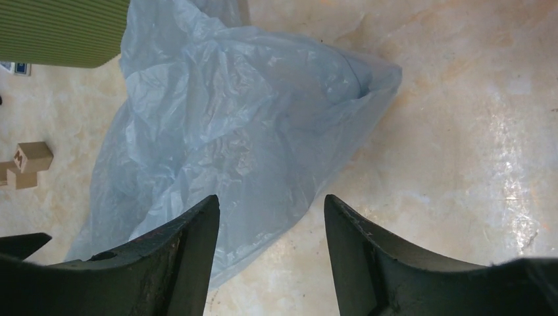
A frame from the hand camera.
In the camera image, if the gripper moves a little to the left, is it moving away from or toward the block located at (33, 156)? Toward
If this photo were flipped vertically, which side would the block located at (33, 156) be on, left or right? Left
